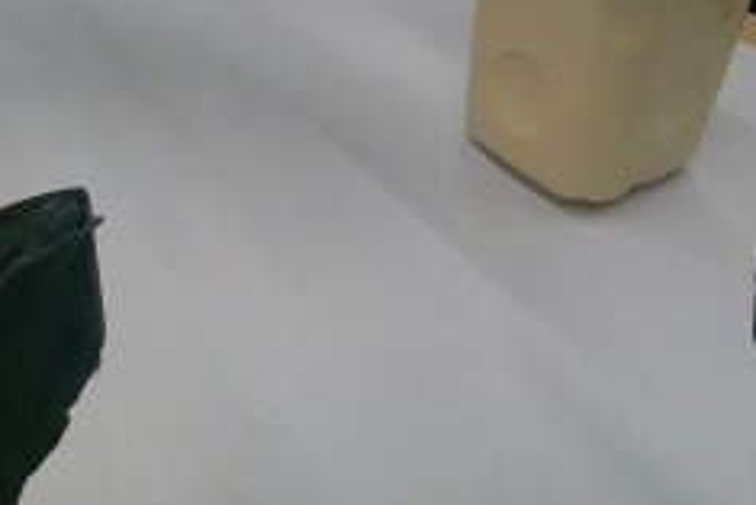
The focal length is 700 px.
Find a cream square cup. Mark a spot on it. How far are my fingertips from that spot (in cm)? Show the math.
Where the fingertips would meet: at (423, 220), depth ≈ 11.2 cm
Cream square cup: at (609, 4), depth ≈ 22.6 cm
Ahead = object depth - fingertip depth = 22.6 - 11.2 = 11.4 cm
Right of the fingertips ≈ 7.0 cm
Down from the fingertips ≈ -6.2 cm
Distance = sqrt(ahead^2 + right^2 + down^2) = sqrt(11.4^2 + 7.0^2 + (-6.2)^2) = 14.7 cm
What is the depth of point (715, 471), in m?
0.19
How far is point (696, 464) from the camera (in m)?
0.19
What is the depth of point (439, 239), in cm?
26.3
